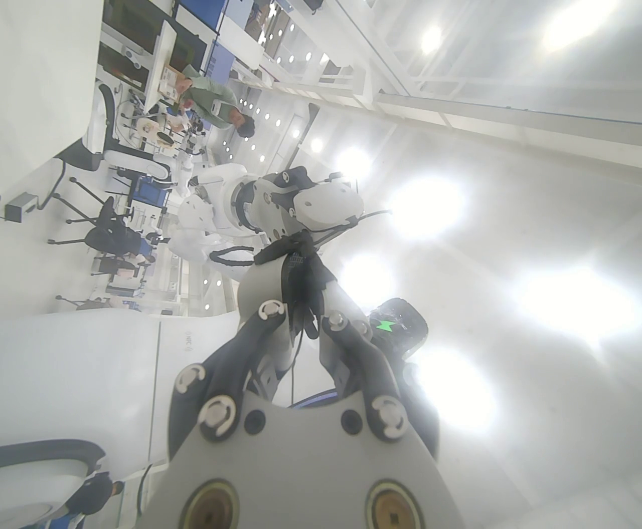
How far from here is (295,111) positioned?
5.596 m

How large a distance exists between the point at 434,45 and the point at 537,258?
2.933m

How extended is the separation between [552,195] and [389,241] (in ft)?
4.971

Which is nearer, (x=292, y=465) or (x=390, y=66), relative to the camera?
(x=292, y=465)

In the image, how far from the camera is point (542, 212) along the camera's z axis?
1.969 metres

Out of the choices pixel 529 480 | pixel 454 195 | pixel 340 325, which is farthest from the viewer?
pixel 454 195

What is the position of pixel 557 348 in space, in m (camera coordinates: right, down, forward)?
(1.875, 0.649, 1.684)

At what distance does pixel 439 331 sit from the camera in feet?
7.634

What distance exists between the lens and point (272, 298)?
0.418 ft

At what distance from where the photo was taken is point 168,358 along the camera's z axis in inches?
12.18

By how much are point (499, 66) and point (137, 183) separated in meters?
4.623

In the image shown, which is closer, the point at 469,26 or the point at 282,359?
the point at 282,359

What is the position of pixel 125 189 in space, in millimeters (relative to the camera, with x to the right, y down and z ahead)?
(-2722, -1097, 3324)

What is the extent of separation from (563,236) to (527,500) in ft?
6.571

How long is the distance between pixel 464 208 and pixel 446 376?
67.46 inches

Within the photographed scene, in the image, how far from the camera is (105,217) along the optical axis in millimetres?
2244

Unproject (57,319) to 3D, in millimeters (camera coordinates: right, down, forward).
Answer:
(-318, 72, 283)

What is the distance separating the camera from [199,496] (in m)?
0.052

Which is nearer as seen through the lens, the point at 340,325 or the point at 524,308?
the point at 340,325

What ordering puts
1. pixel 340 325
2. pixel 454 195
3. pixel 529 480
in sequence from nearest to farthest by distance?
pixel 340 325, pixel 529 480, pixel 454 195

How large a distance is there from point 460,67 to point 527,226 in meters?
2.107

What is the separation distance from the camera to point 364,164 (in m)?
3.610

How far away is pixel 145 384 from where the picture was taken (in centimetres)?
28.4
